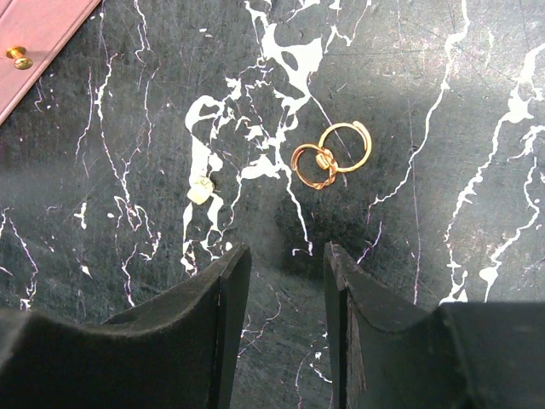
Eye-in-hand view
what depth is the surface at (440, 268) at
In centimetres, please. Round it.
approximately 16 centimeters

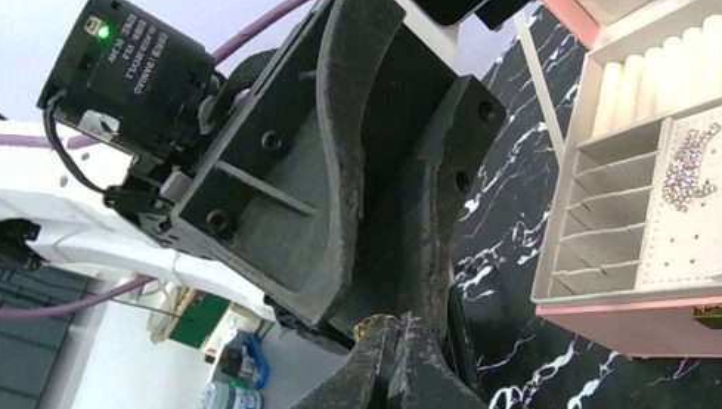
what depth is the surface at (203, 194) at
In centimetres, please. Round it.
approximately 20 centimeters

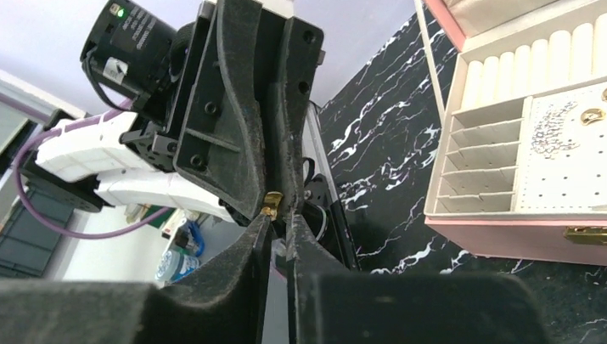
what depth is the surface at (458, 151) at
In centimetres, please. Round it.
approximately 31 centimeters

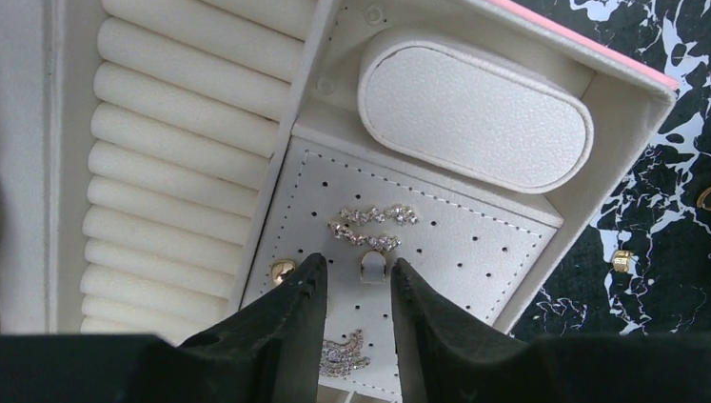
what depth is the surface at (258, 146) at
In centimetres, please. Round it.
approximately 14 centimeters

